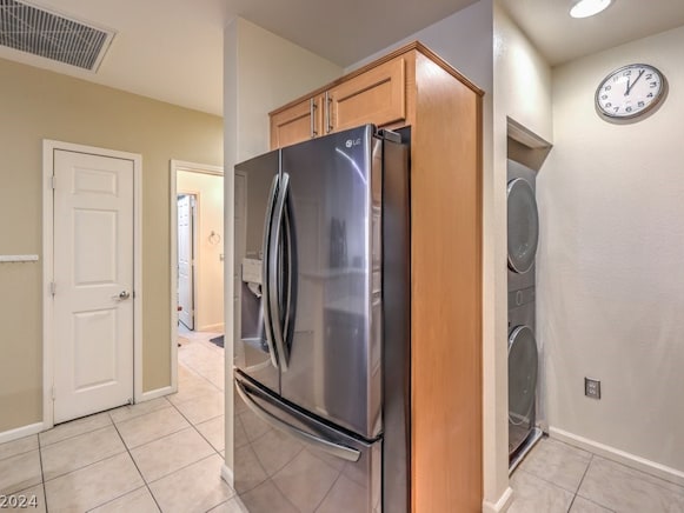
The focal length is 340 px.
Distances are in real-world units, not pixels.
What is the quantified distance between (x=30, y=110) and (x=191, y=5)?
1583mm

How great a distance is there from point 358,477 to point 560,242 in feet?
6.74

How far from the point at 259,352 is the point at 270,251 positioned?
1.67 ft

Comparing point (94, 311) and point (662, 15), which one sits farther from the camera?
point (94, 311)

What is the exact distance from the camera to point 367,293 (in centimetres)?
118

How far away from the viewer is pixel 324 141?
51.2 inches

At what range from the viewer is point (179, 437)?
2.47 meters

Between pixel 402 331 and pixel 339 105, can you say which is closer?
pixel 402 331

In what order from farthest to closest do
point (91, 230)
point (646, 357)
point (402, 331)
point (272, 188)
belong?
1. point (91, 230)
2. point (646, 357)
3. point (272, 188)
4. point (402, 331)

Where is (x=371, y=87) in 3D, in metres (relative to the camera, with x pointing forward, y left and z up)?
(1.39, -0.12, 0.68)

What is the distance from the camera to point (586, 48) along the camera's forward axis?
2.14 m

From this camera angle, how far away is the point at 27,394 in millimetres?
2449

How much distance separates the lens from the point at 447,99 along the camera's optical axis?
1448mm

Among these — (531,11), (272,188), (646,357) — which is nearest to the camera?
(272,188)

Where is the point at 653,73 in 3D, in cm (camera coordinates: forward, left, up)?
(201, -181, 106)

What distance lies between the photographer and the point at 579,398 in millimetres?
2329

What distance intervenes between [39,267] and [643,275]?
13.3 ft

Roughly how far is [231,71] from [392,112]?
1.14 m

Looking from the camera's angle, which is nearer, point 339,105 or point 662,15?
point 339,105

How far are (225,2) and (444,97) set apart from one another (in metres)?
1.28

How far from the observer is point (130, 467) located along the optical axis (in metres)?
2.12

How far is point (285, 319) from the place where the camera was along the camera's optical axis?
143 centimetres

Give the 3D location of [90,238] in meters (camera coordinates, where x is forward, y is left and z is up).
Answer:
(2.72, 2.01, 0.15)
